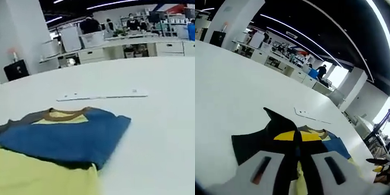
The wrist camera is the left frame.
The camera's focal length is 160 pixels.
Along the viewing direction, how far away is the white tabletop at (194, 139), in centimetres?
23.6 cm

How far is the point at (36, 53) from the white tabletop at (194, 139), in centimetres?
302.3 cm

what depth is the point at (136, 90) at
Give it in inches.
18.7 in

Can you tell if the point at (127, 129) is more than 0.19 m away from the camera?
yes

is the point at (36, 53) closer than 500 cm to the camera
yes

